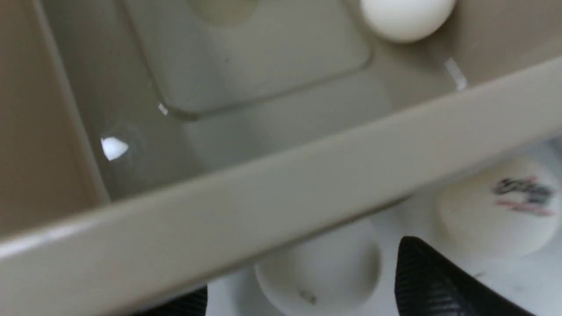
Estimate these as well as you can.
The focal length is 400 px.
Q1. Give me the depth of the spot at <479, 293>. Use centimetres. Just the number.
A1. 8.5

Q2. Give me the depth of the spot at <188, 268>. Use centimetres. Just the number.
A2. 5.4

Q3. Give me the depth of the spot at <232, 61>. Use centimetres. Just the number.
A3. 17.2

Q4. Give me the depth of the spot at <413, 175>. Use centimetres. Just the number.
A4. 6.7

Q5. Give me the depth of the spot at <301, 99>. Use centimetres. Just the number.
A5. 17.1

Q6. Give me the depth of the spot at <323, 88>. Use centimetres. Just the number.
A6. 17.6

